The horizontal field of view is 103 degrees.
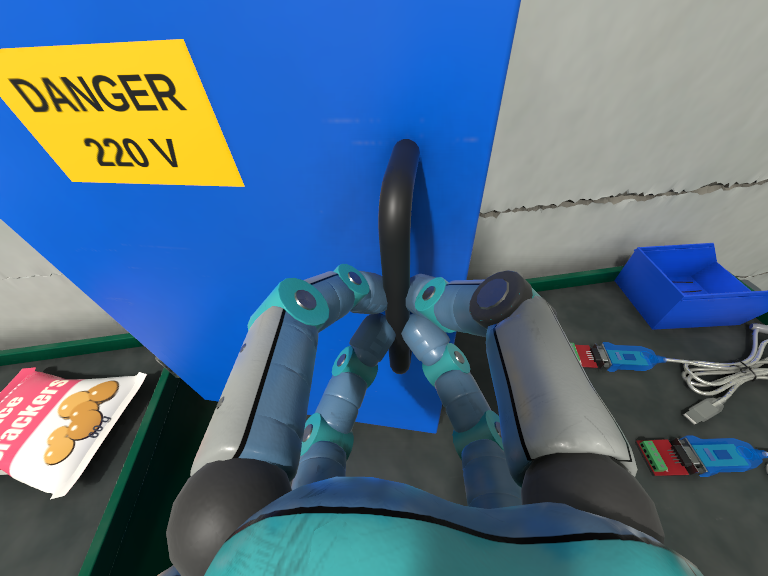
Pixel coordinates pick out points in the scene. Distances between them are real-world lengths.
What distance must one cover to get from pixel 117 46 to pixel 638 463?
1.575 feet

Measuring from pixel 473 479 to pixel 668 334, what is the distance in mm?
480

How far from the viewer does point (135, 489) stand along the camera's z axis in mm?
316

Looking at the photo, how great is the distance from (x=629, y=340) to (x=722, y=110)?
0.287m

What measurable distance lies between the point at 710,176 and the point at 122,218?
0.646 m

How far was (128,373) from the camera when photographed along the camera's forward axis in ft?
1.367

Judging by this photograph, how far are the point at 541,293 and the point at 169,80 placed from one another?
1.618 feet

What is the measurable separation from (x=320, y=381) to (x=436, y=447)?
160 mm

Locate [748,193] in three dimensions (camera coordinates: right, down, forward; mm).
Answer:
(534, -138, 447)

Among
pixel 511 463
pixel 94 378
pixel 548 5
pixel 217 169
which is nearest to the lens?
pixel 511 463

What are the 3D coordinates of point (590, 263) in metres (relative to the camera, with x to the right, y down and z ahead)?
(0.347, -0.041, 0.512)

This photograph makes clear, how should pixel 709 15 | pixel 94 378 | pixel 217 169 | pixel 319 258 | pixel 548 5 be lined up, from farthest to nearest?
pixel 94 378 > pixel 709 15 > pixel 548 5 > pixel 319 258 > pixel 217 169

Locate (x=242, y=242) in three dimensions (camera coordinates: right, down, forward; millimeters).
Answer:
(-73, -23, 157)

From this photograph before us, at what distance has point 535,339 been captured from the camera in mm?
57

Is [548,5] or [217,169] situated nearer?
[217,169]

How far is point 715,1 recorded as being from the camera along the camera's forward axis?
0.277m

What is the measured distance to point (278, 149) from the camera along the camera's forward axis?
4.62 inches

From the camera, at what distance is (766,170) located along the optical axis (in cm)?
42.1

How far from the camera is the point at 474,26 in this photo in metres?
0.083

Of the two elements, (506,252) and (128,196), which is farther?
(506,252)

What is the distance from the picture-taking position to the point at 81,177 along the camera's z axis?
143mm

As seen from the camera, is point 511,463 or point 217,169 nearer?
point 511,463

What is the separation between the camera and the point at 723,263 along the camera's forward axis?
560 mm
